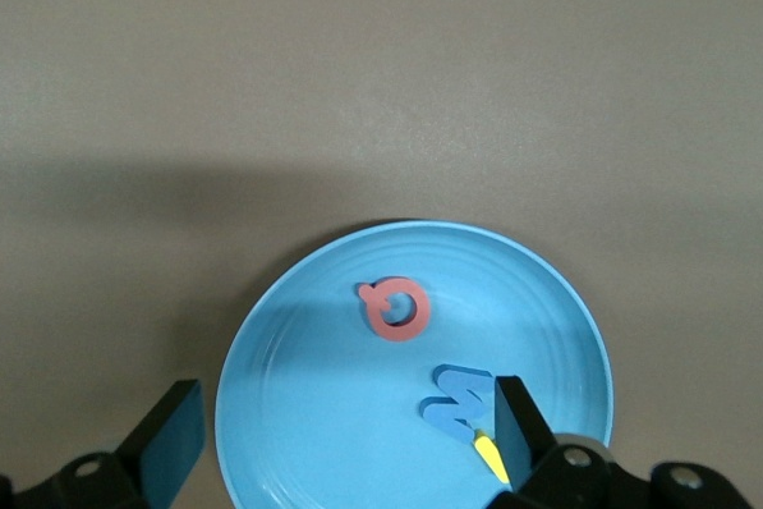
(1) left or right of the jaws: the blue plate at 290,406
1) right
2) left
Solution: 2) left
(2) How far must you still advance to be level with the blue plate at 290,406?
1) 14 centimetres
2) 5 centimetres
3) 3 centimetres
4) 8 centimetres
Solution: 4) 8 centimetres
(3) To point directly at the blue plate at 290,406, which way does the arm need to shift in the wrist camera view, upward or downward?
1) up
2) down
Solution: 2) down
